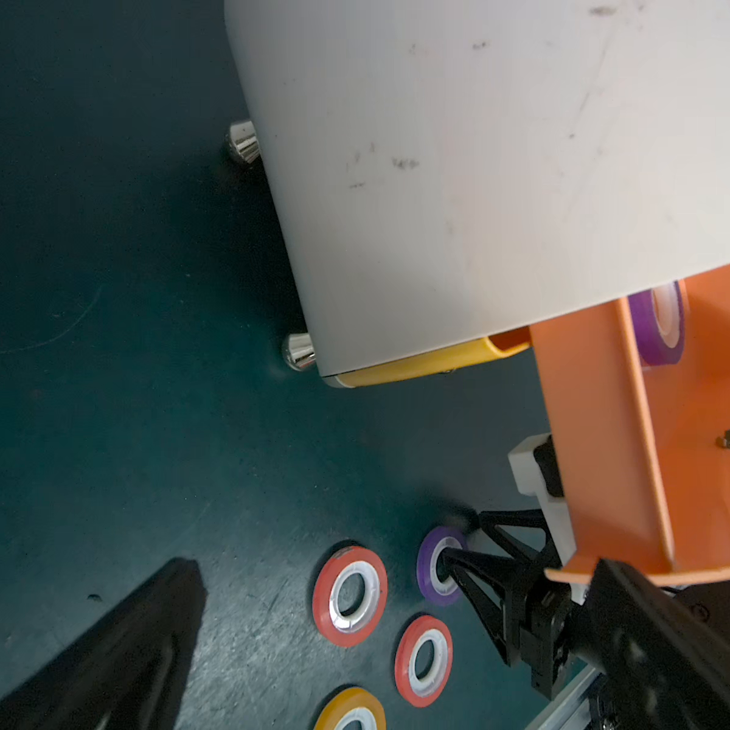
- lateral correction for the red tape roll seen at (353,561): Left
